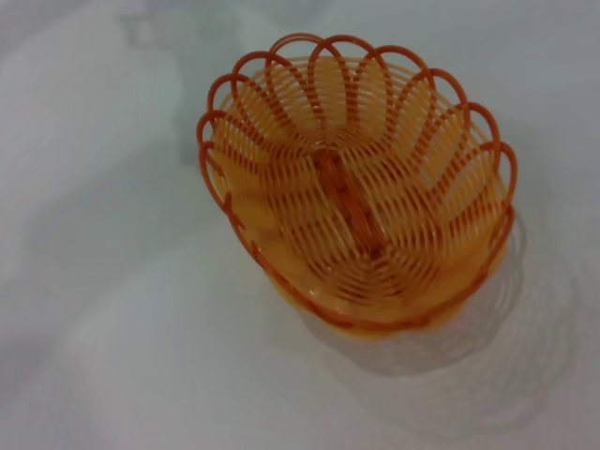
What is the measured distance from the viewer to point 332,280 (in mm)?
277

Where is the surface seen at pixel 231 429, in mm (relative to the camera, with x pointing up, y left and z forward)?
(-88, 33, 247)

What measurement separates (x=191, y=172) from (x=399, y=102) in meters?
0.130

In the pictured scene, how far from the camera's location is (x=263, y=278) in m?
0.294

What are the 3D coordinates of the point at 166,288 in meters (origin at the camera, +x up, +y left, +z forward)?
(-0.032, 0.072, 0.294)

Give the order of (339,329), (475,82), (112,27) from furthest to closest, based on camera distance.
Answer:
(112,27)
(475,82)
(339,329)

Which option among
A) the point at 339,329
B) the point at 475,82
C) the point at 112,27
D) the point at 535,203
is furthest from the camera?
the point at 112,27

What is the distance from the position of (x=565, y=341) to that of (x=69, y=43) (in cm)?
39.4

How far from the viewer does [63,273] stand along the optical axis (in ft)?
1.000

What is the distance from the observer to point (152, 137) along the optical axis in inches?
14.38

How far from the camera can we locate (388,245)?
286 mm

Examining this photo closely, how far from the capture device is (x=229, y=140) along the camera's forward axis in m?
0.297

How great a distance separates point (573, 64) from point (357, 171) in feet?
0.599

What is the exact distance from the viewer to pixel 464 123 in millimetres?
288

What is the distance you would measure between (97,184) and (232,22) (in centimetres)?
17.7

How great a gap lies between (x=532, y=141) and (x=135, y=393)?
0.855ft

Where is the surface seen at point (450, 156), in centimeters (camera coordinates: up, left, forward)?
(3.6, -7.4, 29.2)

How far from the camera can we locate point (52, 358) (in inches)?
10.78

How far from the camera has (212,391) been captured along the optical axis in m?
0.258

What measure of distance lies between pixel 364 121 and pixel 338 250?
8.1 centimetres

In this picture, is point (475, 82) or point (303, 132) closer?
point (303, 132)

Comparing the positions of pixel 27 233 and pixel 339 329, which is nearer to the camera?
pixel 339 329

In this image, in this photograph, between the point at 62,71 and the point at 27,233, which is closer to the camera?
the point at 27,233
